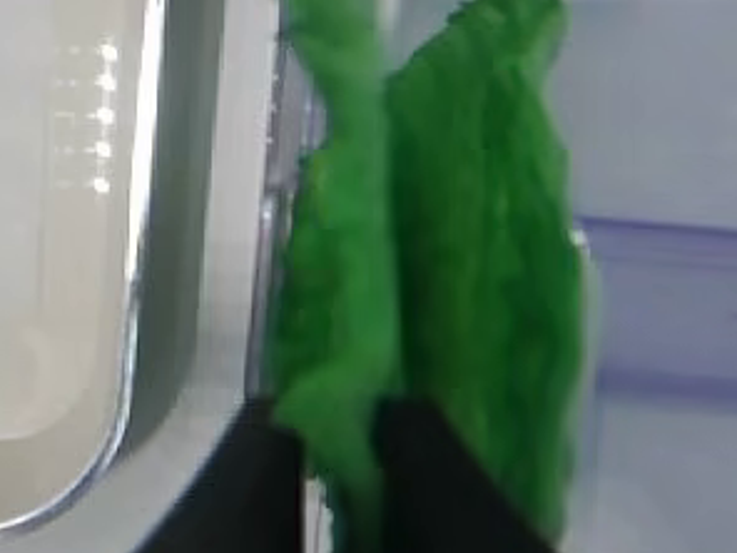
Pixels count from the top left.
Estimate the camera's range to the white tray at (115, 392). Approximately 0.217 meters.
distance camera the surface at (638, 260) I'd estimate 0.231 meters.
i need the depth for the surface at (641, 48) It's about 0.225 meters away.
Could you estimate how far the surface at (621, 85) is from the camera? I'd say 0.226 meters.
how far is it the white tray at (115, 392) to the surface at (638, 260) About 0.100 meters.
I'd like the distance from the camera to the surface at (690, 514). Roughly 0.240 meters.
